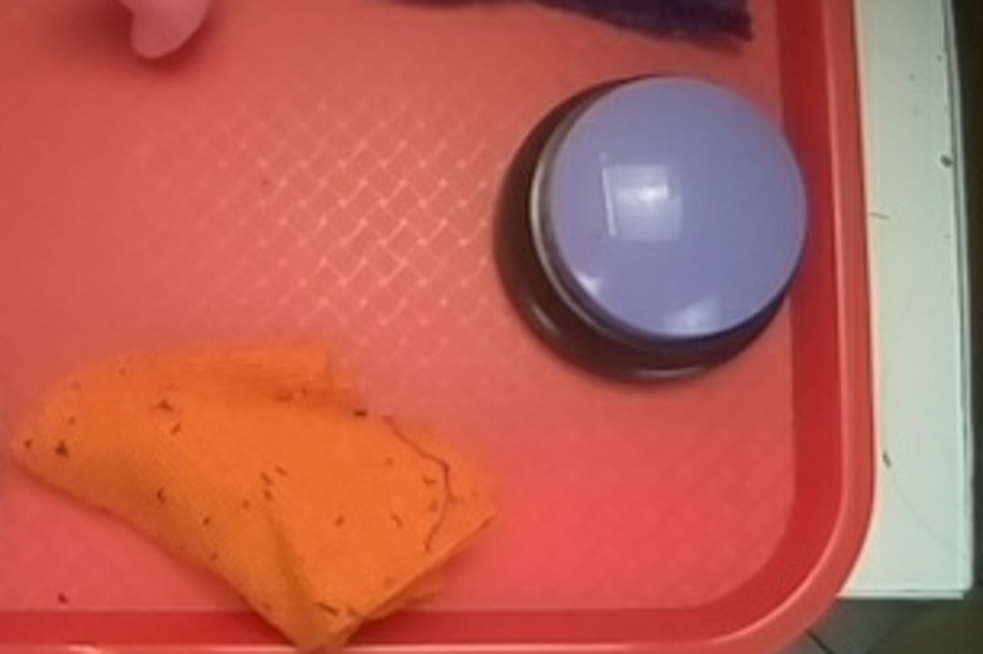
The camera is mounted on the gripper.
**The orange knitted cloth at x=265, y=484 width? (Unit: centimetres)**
6.8 centimetres.

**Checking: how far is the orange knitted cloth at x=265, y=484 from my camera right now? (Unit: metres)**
0.272 metres.

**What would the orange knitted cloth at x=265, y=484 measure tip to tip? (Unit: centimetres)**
10.6 centimetres.

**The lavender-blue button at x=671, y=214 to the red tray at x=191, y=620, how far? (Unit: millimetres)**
173 millimetres.

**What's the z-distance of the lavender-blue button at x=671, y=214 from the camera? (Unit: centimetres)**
28.3 centimetres.

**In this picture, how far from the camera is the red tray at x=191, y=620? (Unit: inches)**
11.9 inches.

